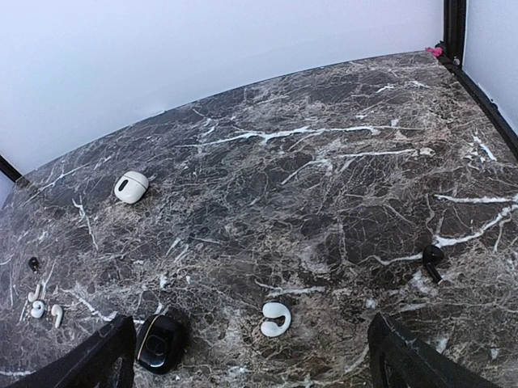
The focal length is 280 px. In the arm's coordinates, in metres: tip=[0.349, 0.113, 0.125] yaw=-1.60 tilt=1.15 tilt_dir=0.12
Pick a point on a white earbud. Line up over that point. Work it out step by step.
White earbud: at (273, 310)
Going straight down, the gripper lands at: (303, 358)
Error right in the picture ≈ -0.019 m
Error up in the picture ≈ 0.038 m
Picture right, in the arm's axes = (cos(yaw), sin(yaw)) = (cos(-1.60), sin(-1.60)) = (-0.029, -1.000)
Picture up, in the arm's axes = (-sin(yaw), cos(yaw)) = (1.000, -0.029)
Move = error right × picture right + error up × picture up = -0.019 × (-0.029, -1.000) + 0.038 × (1.000, -0.029) = (0.039, 0.018) m
Target = tip + move = (0.349, 0.113) + (0.039, 0.018) = (0.388, 0.131) m
Distance to move = √(0.039² + 0.018²) = 0.043 m
Already lined up (within 0.02 m)? 0.043 ≥ 0.02, so no
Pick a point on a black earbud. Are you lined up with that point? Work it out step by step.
Black earbud: at (432, 254)
Going straight down, the gripper lands at: (303, 358)
Error right in the picture ≈ 0.111 m
Error up in the picture ≈ 0.058 m
Picture right, in the arm's axes = (cos(yaw), sin(yaw)) = (cos(-1.60), sin(-1.60)) = (-0.029, -1.000)
Picture up, in the arm's axes = (-sin(yaw), cos(yaw)) = (1.000, -0.029)
Move = error right × picture right + error up × picture up = 0.111 × (-0.029, -1.000) + 0.058 × (1.000, -0.029) = (0.055, -0.113) m
Target = tip + move = (0.349, 0.113) + (0.055, -0.113) = (0.404, 0.000) m
Distance to move = √(0.055² + (-0.113)²) = 0.126 m
Lined up (within 0.02 m)? 0.126 ≥ 0.02, so no
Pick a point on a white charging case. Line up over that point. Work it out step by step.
White charging case: at (132, 186)
Going straight down, the gripper lands at: (303, 358)
Error right in the picture ≈ -0.199 m
Error up in the picture ≈ 0.206 m
Picture right, in the arm's axes = (cos(yaw), sin(yaw)) = (cos(-1.60), sin(-1.60)) = (-0.029, -1.000)
Picture up, in the arm's axes = (-sin(yaw), cos(yaw)) = (1.000, -0.029)
Move = error right × picture right + error up × picture up = -0.199 × (-0.029, -1.000) + 0.206 × (1.000, -0.029) = (0.212, 0.193) m
Target = tip + move = (0.349, 0.113) + (0.212, 0.193) = (0.561, 0.306) m
Distance to move = √(0.212² + 0.193²) = 0.287 m
Already lined up (within 0.02 m)? 0.287 ≥ 0.02, so no
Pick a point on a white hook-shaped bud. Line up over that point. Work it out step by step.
White hook-shaped bud: at (33, 297)
Going straight down, the gripper lands at: (303, 358)
Error right in the picture ≈ -0.388 m
Error up in the picture ≈ 0.057 m
Picture right, in the arm's axes = (cos(yaw), sin(yaw)) = (cos(-1.60), sin(-1.60)) = (-0.029, -1.000)
Picture up, in the arm's axes = (-sin(yaw), cos(yaw)) = (1.000, -0.029)
Move = error right × picture right + error up × picture up = -0.388 × (-0.029, -1.000) + 0.057 × (1.000, -0.029) = (0.068, 0.386) m
Target = tip + move = (0.349, 0.113) + (0.068, 0.386) = (0.417, 0.499) m
Distance to move = √(0.068² + 0.386²) = 0.392 m
Already lined up (within 0.02 m)? 0.392 ≥ 0.02, so no
